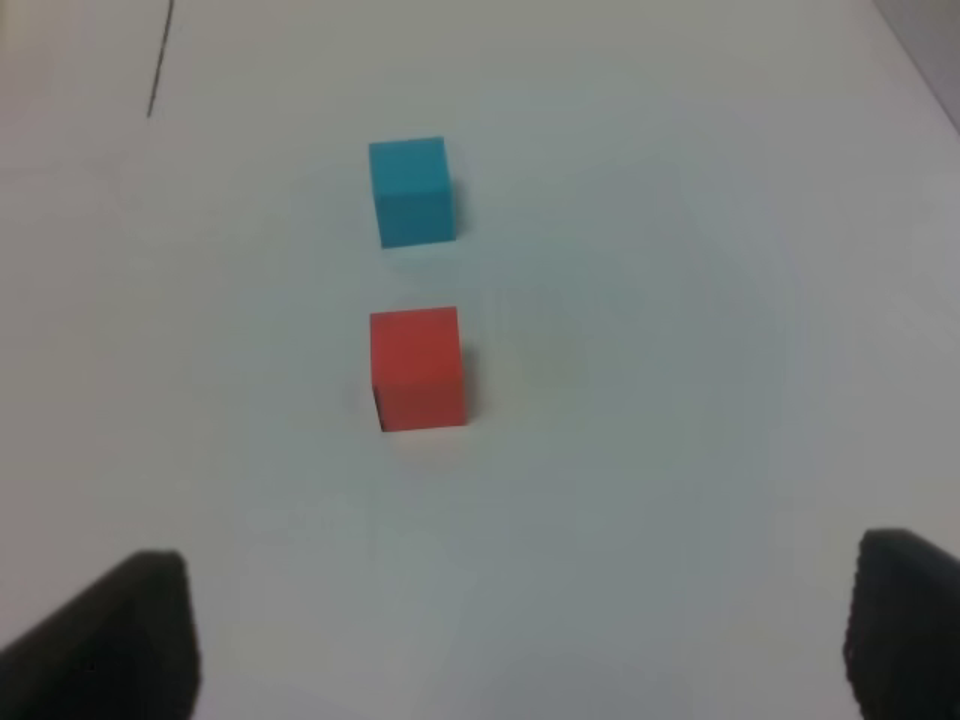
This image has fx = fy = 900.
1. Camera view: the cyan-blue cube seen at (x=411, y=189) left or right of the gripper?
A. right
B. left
B
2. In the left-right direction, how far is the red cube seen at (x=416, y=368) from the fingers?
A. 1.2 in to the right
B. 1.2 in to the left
B
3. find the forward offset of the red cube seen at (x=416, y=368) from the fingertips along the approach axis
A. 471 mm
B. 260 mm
B
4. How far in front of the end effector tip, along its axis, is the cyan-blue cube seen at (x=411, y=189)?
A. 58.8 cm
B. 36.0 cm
B
